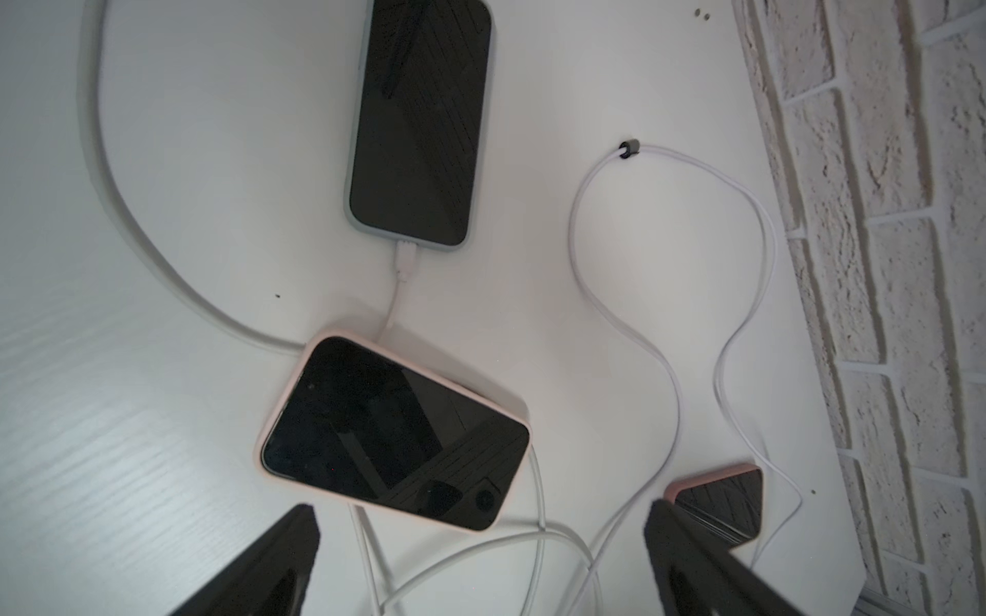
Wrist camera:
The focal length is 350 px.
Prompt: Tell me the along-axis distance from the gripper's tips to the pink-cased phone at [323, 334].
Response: 9.2 cm

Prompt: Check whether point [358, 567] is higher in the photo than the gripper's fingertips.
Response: No

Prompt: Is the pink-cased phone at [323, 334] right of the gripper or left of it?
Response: Left

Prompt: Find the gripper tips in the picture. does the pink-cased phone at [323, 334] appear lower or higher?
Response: Higher

